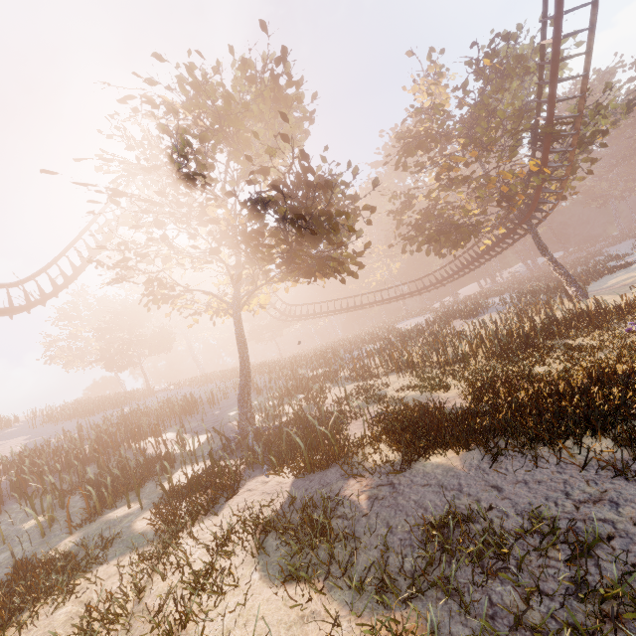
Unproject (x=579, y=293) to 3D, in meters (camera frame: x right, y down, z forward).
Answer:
(18.59, -1.73, 22.58)

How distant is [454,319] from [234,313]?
88.8ft

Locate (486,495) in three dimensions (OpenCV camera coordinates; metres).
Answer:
(2.87, 3.02, 5.41)

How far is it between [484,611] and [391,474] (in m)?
3.91

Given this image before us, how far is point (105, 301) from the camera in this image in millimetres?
49531

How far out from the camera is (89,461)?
49.5 ft

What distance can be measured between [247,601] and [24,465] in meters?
15.2

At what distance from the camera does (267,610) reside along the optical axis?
14.7ft

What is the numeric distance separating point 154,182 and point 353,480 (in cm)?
1346

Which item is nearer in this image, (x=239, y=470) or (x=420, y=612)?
(x=420, y=612)

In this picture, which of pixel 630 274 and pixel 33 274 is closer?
pixel 33 274

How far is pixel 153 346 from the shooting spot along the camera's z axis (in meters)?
38.9

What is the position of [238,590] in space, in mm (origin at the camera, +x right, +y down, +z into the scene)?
(-1265, 4313, 5027)

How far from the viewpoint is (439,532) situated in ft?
15.5

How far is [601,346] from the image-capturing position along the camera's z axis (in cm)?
1195

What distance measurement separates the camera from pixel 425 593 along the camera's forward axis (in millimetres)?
3953

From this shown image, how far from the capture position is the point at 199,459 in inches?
473

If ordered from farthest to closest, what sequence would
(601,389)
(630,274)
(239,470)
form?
(630,274)
(239,470)
(601,389)

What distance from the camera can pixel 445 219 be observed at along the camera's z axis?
23500 mm

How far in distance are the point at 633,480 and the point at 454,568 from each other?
3.12 meters

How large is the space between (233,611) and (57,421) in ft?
108

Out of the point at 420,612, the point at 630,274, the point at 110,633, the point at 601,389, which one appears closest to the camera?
the point at 420,612

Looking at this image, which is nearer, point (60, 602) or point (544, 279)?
point (60, 602)
